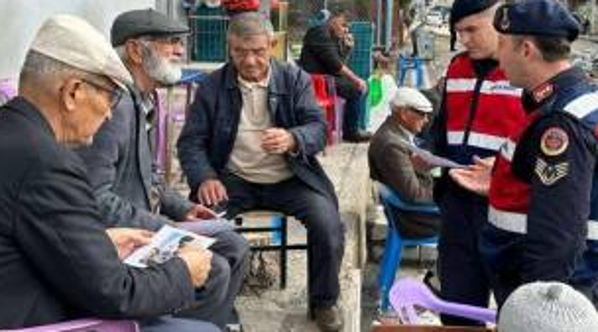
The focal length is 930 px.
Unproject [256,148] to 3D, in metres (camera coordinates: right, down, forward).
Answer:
(-0.19, -0.08, 4.34)

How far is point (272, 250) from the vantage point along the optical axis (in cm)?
459

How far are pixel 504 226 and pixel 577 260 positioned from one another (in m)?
0.35

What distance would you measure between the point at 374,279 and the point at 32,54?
4628 mm

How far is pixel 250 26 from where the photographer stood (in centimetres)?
423

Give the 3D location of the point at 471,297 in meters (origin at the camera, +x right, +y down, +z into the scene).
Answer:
(0.68, 0.52, 3.65)

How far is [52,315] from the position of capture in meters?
2.09

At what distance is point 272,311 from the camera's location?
429cm

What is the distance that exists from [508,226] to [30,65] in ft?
5.54

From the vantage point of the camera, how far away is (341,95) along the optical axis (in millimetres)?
9383

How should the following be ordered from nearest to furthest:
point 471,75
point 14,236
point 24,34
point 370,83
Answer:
1. point 14,236
2. point 471,75
3. point 24,34
4. point 370,83

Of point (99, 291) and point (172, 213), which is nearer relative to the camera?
point (99, 291)

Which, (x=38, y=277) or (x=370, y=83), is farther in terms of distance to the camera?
(x=370, y=83)

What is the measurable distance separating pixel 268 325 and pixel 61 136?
2072mm

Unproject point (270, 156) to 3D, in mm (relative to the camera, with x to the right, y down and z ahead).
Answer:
(-130, -47, 4327)

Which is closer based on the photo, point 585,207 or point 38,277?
point 38,277

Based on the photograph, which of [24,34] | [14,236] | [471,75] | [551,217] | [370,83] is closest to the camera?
[14,236]

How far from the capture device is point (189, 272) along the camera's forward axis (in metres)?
2.39

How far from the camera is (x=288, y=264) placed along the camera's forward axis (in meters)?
5.02

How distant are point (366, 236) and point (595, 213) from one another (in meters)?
3.97

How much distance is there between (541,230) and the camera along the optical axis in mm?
2799

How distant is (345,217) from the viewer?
5769 mm

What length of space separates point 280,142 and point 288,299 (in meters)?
0.82
